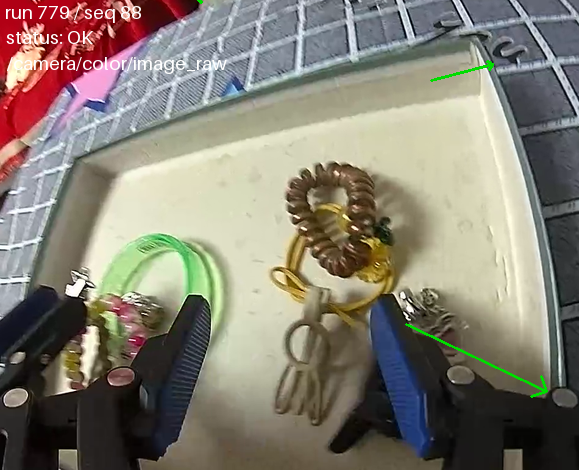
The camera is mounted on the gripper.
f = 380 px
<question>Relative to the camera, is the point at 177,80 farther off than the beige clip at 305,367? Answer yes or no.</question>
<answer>yes</answer>
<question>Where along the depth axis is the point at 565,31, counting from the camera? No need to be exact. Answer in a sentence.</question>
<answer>It's about 15 cm away.</answer>
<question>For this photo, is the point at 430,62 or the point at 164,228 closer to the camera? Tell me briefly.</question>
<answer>The point at 430,62, by the look of it.</answer>
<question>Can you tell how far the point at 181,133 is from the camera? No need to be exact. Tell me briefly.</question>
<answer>About 22 cm from the camera.</answer>
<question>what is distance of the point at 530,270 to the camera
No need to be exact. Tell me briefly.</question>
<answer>About 11 cm from the camera.</answer>
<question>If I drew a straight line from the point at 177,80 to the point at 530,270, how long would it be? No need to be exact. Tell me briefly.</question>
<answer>Looks like 30 cm.</answer>
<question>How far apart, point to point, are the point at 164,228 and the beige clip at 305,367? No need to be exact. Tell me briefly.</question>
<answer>13 cm or so.</answer>
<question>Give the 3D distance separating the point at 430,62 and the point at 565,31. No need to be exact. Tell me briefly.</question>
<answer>Around 11 cm.</answer>
